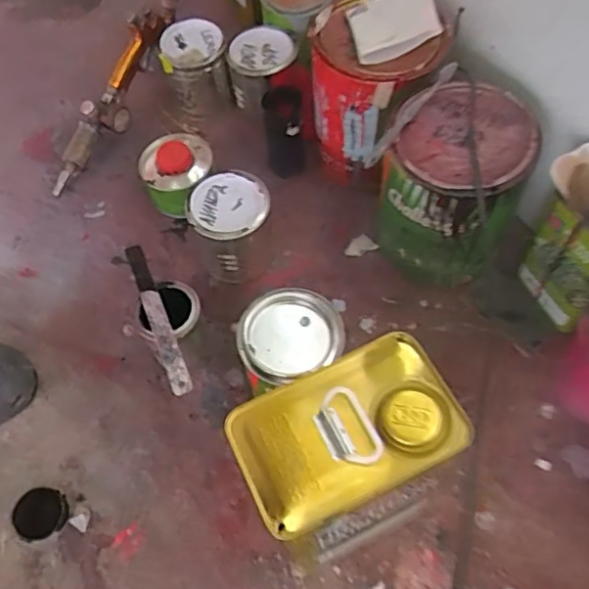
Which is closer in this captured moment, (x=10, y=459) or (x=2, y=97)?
(x=10, y=459)

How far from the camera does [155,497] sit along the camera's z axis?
0.688 metres

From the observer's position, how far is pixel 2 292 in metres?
0.820

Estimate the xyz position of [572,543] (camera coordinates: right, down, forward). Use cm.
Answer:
(29.7, 26.6, 65.8)

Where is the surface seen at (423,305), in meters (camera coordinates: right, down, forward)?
(0.167, 0.015, 0.800)

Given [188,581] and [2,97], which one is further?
[2,97]

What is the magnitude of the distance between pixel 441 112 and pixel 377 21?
0.466ft

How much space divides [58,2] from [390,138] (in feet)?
2.937

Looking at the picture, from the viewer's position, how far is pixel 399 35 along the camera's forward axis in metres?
0.737

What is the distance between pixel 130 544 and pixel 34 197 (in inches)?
21.14

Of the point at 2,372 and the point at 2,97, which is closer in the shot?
the point at 2,372

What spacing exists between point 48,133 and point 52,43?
0.215 m

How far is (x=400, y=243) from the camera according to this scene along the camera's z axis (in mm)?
764

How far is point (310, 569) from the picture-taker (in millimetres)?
652

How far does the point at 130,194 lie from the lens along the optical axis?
0.933 metres

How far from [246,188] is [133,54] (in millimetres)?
347

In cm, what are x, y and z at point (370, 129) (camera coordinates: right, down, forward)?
(9.5, -20.7, 77.2)

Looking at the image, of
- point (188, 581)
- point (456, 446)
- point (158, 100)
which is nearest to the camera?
point (456, 446)

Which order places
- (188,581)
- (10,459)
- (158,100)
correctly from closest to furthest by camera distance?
(188,581) → (10,459) → (158,100)

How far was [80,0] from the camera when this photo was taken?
123.5cm

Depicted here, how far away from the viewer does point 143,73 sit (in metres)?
1.017

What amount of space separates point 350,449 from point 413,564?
267 millimetres

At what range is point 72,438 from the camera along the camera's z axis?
72.6 centimetres
